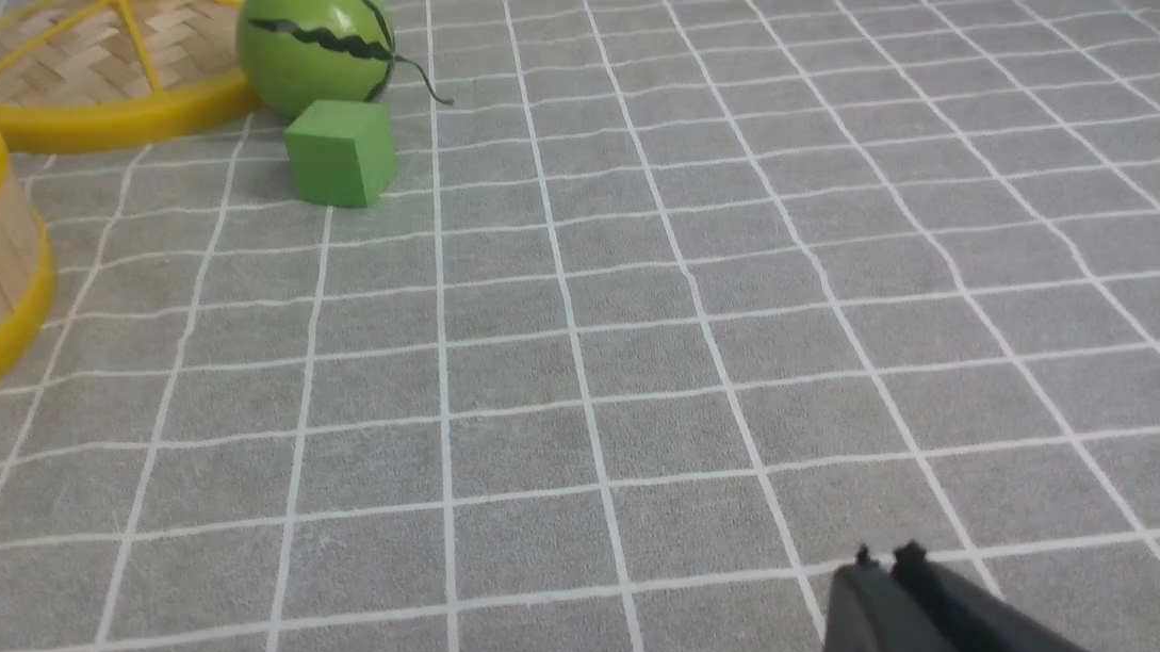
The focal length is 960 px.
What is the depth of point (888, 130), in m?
0.464
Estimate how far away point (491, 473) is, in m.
0.308
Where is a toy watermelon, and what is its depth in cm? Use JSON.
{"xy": [313, 44], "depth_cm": 45.7}
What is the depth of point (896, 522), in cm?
28.3
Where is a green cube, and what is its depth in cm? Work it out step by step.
Position in the image: (338, 136)
Opposite edges: (288, 153), (395, 153)
Size in pixels = 395 − 288 = 107 px
Real size ≈ 4.9 cm
Distance from the camera = focal length × real size / size in pixels = 960 × 4.9 / 107 = 44.0 cm
